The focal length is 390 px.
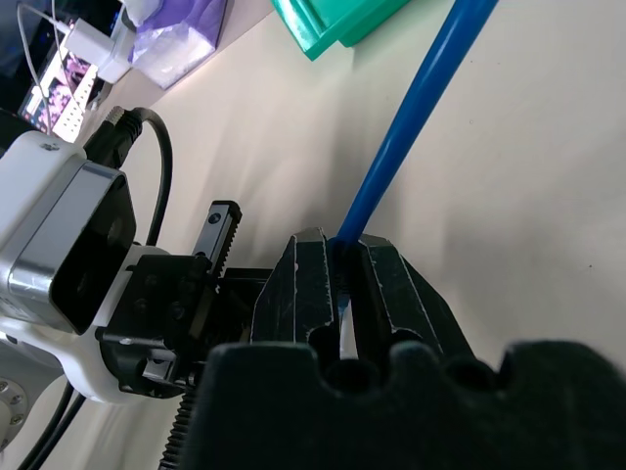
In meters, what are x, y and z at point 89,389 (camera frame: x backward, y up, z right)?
(-0.140, -0.057, -0.080)

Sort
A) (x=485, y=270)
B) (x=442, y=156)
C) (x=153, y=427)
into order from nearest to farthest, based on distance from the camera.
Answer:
(x=485, y=270) → (x=442, y=156) → (x=153, y=427)

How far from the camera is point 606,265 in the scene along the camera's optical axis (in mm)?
106

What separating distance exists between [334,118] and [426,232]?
3.78 inches

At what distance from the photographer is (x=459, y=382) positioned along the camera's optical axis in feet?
0.199

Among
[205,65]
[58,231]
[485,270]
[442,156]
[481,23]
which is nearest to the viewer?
[481,23]

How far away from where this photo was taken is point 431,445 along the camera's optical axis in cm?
4.6

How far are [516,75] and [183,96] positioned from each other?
335 millimetres

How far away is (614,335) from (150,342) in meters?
0.136

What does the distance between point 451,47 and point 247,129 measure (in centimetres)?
22.1

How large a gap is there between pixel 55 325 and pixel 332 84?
7.25 inches

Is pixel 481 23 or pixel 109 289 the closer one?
pixel 481 23

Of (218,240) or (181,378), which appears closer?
(181,378)

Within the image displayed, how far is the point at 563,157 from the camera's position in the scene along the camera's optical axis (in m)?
0.123

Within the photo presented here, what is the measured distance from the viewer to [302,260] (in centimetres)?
8.5

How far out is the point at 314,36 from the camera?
0.657ft

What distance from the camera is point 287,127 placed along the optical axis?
0.241m

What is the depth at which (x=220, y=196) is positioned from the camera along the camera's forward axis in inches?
10.51

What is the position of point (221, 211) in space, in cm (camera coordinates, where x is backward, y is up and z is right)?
(-17.3, 1.0, -3.9)

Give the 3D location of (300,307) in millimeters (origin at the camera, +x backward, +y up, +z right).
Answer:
(-69, -13, -1)

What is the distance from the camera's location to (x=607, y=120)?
11.8 centimetres

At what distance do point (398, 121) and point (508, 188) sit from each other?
0.076m
